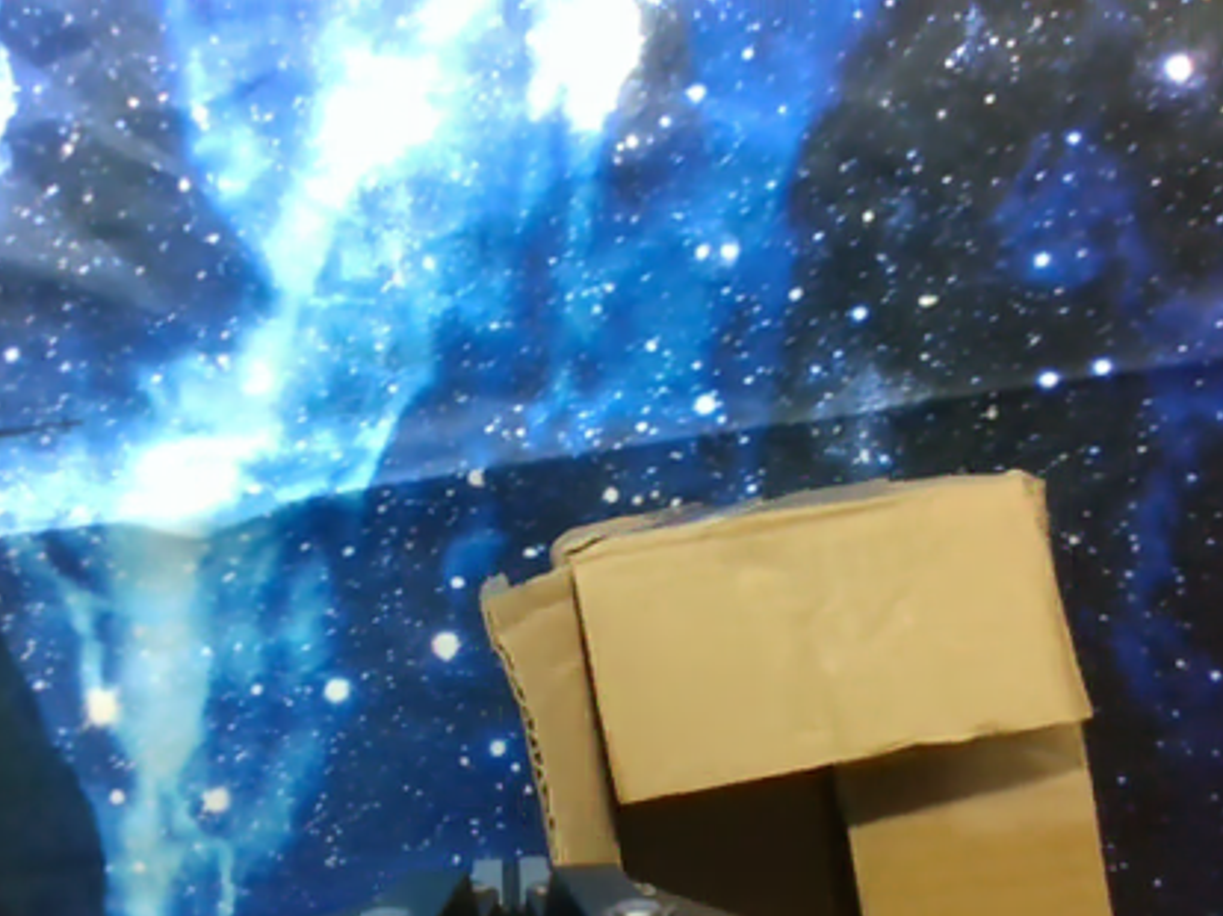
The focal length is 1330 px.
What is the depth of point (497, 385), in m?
0.440
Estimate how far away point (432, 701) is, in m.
0.443
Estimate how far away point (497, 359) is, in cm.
44.0
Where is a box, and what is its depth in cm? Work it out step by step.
Position in the image: (793, 663)
Endpoints: (547, 833), (1083, 758)
Size in the image = √((1083 - 547)² + (833 - 758)²) = 541 px
Real size ≈ 12.6 cm
Depth = focal length × real size / size in the image = 1330 × 12.6 / 541 = 31.0 cm
